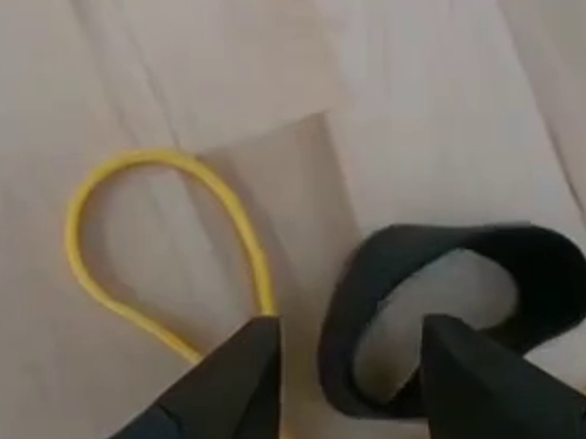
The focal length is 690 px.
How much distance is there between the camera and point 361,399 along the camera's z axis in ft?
0.41

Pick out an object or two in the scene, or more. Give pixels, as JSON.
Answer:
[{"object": "black band", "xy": [450, 314]}, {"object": "yellow band", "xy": [169, 256]}]

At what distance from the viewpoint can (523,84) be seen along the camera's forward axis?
15.3 centimetres

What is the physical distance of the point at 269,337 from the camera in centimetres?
9.5

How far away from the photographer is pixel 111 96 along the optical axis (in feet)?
0.40

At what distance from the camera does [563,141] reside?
0.16 m

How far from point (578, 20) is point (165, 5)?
0.317ft

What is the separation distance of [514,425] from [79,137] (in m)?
0.08

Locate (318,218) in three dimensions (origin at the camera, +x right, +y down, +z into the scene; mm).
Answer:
(5, 0, 132)

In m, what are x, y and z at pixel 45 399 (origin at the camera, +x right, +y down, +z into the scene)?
(-0.040, 0.029, 0.112)

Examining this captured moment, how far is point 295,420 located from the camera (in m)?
0.13

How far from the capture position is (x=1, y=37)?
0.376ft

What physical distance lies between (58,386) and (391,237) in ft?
0.22

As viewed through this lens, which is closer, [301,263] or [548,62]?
[301,263]

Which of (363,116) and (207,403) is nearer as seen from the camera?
(207,403)

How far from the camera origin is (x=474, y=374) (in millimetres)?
83

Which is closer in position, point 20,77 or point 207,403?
point 207,403
